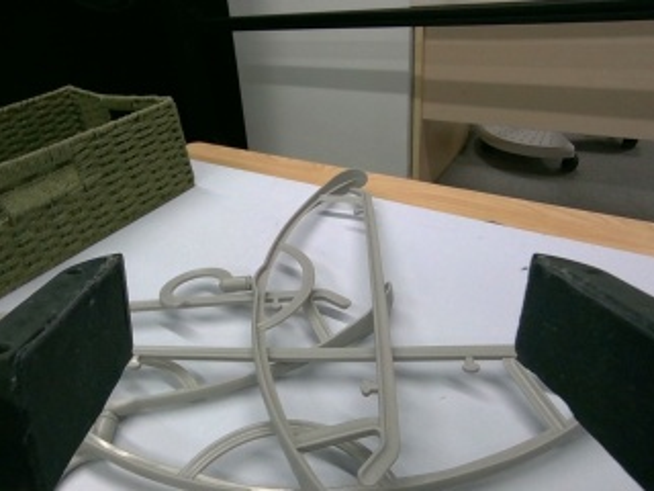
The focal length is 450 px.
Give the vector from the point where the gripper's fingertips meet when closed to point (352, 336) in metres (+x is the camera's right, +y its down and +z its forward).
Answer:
(0.020, 0.061, 0.220)

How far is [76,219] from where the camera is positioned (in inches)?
18.08

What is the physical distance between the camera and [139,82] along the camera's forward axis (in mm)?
1312

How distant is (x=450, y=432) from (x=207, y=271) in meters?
0.25

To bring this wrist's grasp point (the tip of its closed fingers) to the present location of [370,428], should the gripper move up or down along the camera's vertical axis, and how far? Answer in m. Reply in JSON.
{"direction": "down", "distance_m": 0.104}

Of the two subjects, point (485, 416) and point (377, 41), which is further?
point (377, 41)

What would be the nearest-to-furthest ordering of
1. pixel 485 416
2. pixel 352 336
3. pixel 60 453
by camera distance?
pixel 60 453
pixel 485 416
pixel 352 336

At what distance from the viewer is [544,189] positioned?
1.70 metres

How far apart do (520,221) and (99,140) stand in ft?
1.49

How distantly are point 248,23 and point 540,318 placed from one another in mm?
1340

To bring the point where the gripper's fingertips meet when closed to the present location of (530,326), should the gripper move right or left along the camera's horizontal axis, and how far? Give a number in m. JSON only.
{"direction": "right", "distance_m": 0.045}

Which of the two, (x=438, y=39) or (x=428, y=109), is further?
(x=428, y=109)

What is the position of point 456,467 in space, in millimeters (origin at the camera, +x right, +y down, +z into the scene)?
(71, 124, 254)

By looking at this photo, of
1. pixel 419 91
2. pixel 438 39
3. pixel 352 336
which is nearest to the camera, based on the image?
pixel 352 336

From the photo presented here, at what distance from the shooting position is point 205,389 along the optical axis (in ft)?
0.99

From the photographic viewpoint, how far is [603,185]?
5.510ft

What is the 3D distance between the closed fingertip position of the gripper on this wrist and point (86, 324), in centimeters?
5.6

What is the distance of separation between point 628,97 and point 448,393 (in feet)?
4.18

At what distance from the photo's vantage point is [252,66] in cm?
169.6

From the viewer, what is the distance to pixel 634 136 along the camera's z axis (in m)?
1.28

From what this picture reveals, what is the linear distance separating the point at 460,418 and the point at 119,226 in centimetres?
41.7

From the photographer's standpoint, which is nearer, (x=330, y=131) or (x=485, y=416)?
(x=485, y=416)

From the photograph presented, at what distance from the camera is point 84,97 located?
2.068 feet

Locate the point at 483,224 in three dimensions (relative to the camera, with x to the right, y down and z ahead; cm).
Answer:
(15.3, -2.1, 45.7)

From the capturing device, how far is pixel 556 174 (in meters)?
1.78

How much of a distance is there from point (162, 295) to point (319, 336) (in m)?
0.15

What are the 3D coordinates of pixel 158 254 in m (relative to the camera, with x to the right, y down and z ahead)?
(-0.180, 0.010, 0.458)
